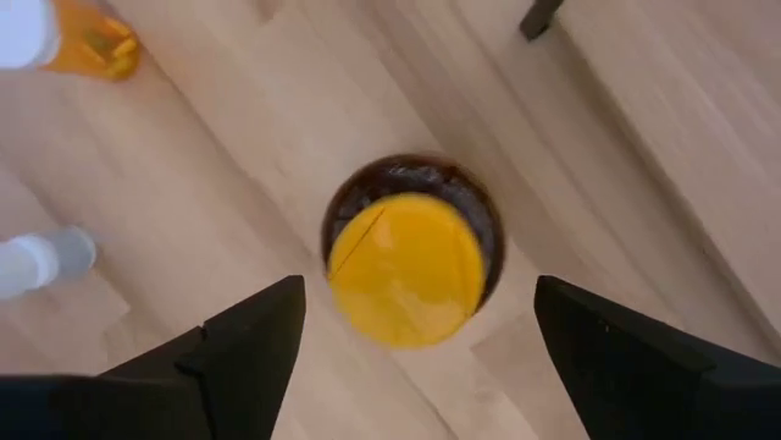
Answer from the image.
**After spinning the image a half circle, would the orange bottle located at <61, 37> lie right or left of centre?**
right

**Would the yellow cap located at <405, 260> need a longer hook than the orange bottle located at <61, 37> to pull it in to the camera?**
no

**Is the claim 'the orange bottle located at <61, 37> is not on the right side of the photo' correct?**
yes

**If the gripper always grabs whichever remaining object is closest to the camera, would it grab the yellow cap located at <405, 260> earlier than the orange bottle located at <61, 37>?**
yes

